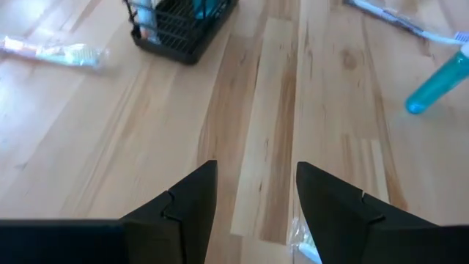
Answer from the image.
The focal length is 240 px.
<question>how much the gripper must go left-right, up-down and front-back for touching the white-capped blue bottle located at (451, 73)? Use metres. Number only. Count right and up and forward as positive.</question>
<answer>0.188, 0.034, 0.126</answer>
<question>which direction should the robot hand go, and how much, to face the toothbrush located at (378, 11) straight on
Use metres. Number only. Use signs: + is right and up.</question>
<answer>0.194, 0.106</answer>
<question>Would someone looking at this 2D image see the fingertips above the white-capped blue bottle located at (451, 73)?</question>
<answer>no</answer>
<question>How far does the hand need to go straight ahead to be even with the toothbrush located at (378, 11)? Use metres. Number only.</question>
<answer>0.282</answer>
